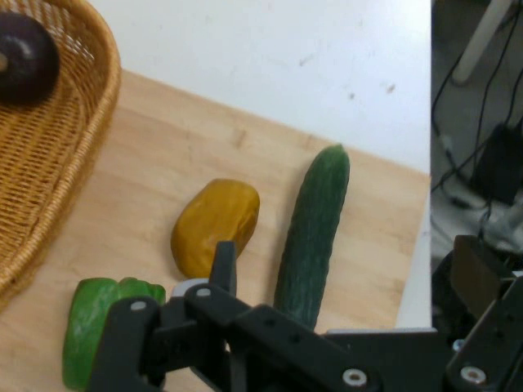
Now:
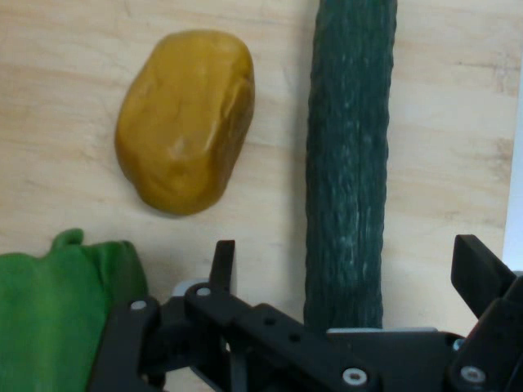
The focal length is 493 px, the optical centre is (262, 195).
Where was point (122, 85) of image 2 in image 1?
[178, 201]
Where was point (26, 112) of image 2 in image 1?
[114, 204]
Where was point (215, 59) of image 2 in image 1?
[240, 197]
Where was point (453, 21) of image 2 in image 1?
[380, 206]
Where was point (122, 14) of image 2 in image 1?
[186, 160]
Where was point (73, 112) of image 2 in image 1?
[143, 210]
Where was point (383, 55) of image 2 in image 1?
[334, 215]
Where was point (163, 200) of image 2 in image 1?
[192, 269]
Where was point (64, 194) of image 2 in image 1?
[126, 258]
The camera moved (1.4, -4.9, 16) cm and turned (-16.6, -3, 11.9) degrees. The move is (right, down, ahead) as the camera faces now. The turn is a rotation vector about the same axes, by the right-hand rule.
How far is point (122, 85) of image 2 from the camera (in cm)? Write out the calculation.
In image 1: (178, 201)
Lens distortion: small
Without the rotation = (178, 201) rotated by (16.6, 3, -11.9) degrees = (190, 71)
Parallax in x = 190 - 122 = 68 px
Pixels from centre = 190 - 262 = -72 px
Depth = (focal length * move right - pixels from centre * move ahead) / parallax = (493 * 1.4 - (-72) * 16) / 68 = (690.2 - (-1152)) / 68 = 1842.2 / 68 = 27.1 cm
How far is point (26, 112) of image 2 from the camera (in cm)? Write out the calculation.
In image 1: (114, 204)
Lens distortion: small
Without the rotation = (114, 204) rotated by (16.6, 3, -11.9) degrees = (128, 89)
Parallax in x = 128 - 26 = 102 px
Pixels from centre = 128 - 262 = -134 px
Depth = (focal length * move right - pixels from centre * move ahead) / parallax = (493 * 1.4 - (-134) * 16) / 102 = (690.2 - (-2144)) / 102 = 2834.2 / 102 = 27.8 cm
